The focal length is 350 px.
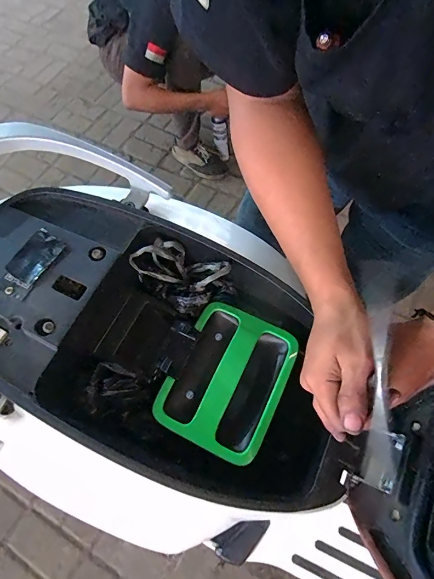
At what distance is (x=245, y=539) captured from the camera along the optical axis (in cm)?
61.6

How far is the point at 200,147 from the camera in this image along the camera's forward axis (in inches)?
58.40

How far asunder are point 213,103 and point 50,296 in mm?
1076

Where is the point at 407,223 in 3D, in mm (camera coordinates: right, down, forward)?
(264, -91, 479)

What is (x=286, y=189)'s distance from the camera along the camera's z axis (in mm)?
342

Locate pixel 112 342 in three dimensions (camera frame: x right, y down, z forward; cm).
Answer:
(-14.0, 7.2, 46.5)

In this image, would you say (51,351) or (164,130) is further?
(164,130)

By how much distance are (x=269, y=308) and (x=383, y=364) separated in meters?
0.254

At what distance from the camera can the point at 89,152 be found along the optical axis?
0.477 meters

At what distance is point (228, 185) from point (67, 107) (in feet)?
3.279

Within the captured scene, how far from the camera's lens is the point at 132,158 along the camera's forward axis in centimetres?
162.0

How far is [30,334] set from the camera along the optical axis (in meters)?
0.401

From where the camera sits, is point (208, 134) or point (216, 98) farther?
point (208, 134)

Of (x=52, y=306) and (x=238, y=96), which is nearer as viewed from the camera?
(x=238, y=96)

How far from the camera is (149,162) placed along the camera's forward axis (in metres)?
1.603

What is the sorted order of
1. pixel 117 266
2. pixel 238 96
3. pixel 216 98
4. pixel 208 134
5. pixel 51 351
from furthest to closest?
1. pixel 208 134
2. pixel 216 98
3. pixel 117 266
4. pixel 51 351
5. pixel 238 96

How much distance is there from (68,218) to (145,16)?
0.954 metres

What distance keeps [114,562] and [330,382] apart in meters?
0.988

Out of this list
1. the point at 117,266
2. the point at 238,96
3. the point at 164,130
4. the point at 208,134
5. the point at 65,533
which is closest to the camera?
the point at 238,96

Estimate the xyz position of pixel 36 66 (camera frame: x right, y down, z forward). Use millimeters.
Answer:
(-1051, -1300, 2013)

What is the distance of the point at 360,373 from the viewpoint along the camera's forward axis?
0.282 metres

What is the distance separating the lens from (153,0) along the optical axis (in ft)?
3.482

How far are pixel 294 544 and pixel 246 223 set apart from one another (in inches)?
23.95
